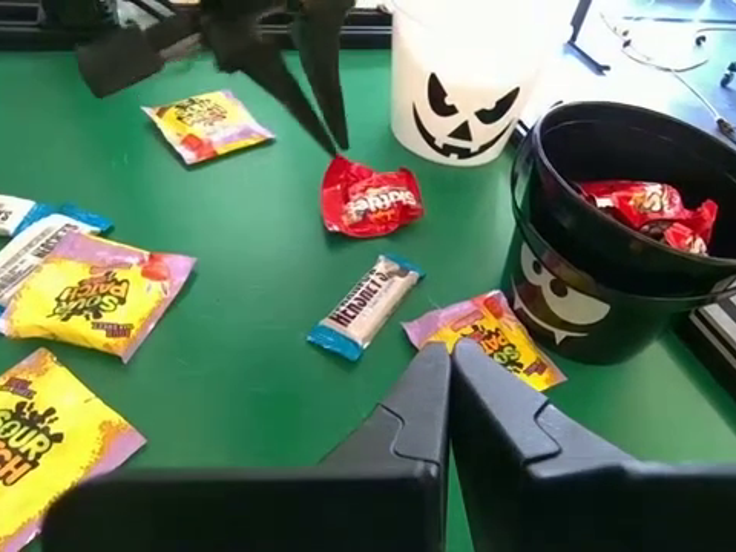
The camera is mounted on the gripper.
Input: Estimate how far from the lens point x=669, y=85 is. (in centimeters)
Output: 288.8 cm
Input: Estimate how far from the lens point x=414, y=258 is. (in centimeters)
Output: 36.0 cm
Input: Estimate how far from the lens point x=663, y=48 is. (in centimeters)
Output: 329.5 cm
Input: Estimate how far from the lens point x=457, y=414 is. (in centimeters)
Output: 8.7 cm
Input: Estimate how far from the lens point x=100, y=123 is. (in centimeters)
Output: 41.9 cm
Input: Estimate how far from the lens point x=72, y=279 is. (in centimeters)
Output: 29.8 cm
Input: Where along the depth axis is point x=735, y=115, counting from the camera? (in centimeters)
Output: 271.8 cm
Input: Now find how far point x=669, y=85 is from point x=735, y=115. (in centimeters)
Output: 41.2 cm
